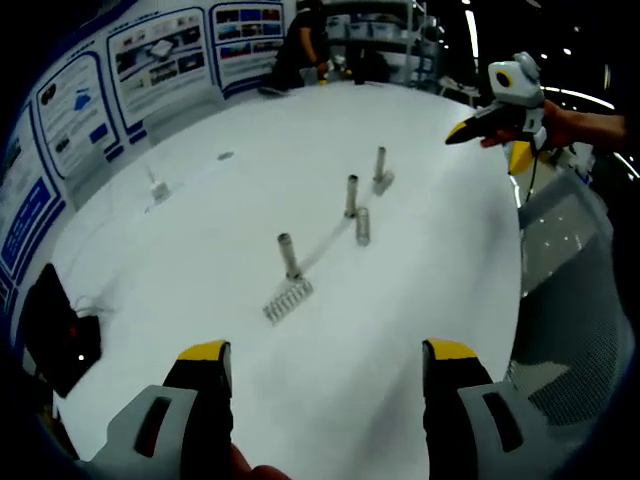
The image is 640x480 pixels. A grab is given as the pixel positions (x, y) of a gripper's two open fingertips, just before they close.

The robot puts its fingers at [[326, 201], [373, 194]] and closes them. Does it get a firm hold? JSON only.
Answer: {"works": true}

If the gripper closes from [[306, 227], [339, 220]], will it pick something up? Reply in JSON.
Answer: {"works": false, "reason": "misses"}

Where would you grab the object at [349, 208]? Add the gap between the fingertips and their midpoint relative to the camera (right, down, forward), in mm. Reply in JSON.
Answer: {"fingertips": [[338, 205], [367, 200]], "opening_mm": 37, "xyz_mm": [36, -50, 246]}

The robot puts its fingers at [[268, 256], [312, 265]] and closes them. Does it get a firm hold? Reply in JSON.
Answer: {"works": true}

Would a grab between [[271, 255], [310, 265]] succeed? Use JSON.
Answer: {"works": true}

